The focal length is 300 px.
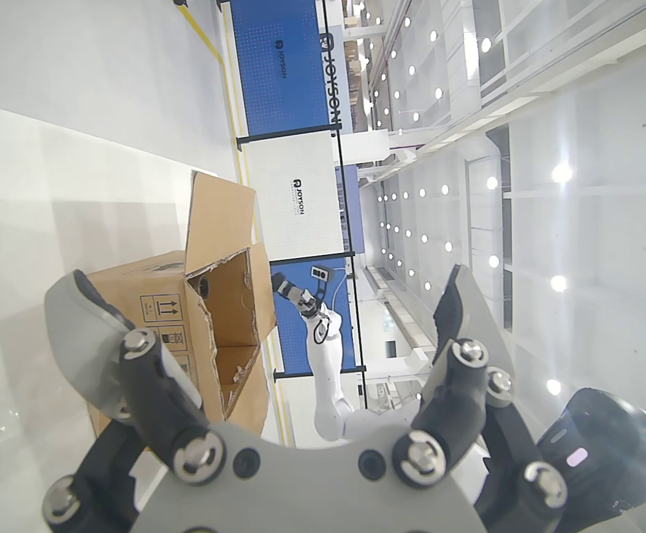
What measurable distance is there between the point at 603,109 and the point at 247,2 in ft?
13.042

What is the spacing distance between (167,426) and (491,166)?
5572mm

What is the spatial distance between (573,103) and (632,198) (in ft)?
4.312

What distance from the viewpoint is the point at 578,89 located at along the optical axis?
3.218 meters

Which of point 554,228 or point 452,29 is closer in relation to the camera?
point 554,228

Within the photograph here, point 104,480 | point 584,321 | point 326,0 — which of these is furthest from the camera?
point 584,321

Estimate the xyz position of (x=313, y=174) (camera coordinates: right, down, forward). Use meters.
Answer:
(-0.103, -0.997, 3.147)

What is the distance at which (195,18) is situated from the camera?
7.363 ft

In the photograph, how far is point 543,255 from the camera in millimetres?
4063

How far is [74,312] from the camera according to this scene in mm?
82

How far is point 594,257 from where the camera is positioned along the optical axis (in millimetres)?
3412

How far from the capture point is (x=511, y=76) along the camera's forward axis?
3.876 m

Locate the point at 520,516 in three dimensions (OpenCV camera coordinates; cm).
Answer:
(4.3, 5.5, 6.3)

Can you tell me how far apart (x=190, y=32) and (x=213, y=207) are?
266.3 cm

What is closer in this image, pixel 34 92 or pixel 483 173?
pixel 34 92

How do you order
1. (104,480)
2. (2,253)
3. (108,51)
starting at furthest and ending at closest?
(108,51), (2,253), (104,480)

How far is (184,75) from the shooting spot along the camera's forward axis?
2.018 metres

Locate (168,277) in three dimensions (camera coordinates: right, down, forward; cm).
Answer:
(-17.7, 1.3, 32.9)

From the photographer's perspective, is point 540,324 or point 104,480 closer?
point 104,480

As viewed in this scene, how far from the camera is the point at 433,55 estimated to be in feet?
16.987

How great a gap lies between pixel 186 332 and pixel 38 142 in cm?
28.7

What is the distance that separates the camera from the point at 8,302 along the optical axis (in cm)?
27.2

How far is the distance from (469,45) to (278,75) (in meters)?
3.189
